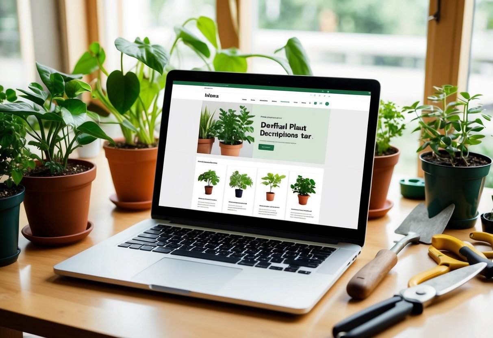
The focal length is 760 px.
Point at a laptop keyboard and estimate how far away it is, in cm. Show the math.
Location: (231, 248)
Edge pixels: (118, 245), (325, 258)
Size in the image = sqrt((325 - 118)^2 + (258 - 245)^2) = 207 px
Actual size ≈ 26.0 cm
Depth = focal length * actual size / size in the image = 760 * 26.0 / 207 = 95.5 cm
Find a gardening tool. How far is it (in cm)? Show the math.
Location: (389, 257)
Edge pixels: (349, 294), (452, 204)
Size in the image = sqrt((452 - 349)^2 + (294 - 204)^2) = 137 px
Actual size ≈ 17.4 cm
Depth = focal length * actual size / size in the image = 760 * 17.4 / 137 = 96.5 cm
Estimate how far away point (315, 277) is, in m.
0.876
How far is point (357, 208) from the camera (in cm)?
96.9
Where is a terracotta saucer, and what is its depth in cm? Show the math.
Location: (57, 239)
Edge pixels: (24, 236), (92, 230)
Size in the image = sqrt((92 - 24)^2 + (236 - 230)^2) = 68 px
Actual size ≈ 8.9 cm
Depth = focal length * actual size / size in the image = 760 * 8.9 / 68 = 99.5 cm
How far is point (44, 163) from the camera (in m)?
1.011
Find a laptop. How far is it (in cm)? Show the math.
Location: (243, 183)
Edge pixels: (118, 284), (379, 94)
Size in the image = sqrt((379 - 118)^2 + (284 - 94)^2) = 323 px
Actual size ≈ 42.1 cm
Depth = focal length * actual size / size in the image = 760 * 42.1 / 323 = 99.1 cm
